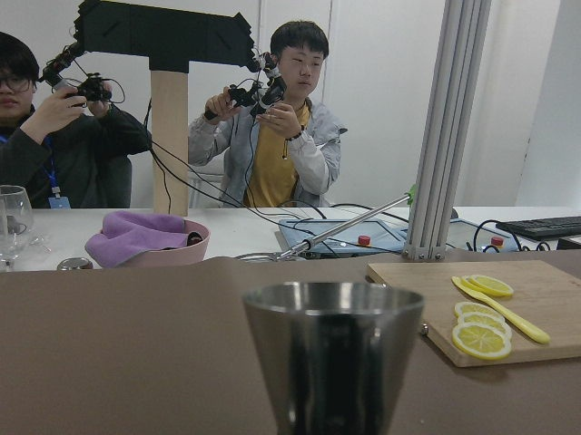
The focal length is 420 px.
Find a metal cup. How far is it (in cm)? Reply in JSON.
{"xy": [333, 342], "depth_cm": 14.1}
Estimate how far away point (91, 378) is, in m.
0.377
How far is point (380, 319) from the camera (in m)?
0.142
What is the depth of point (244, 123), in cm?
147.3
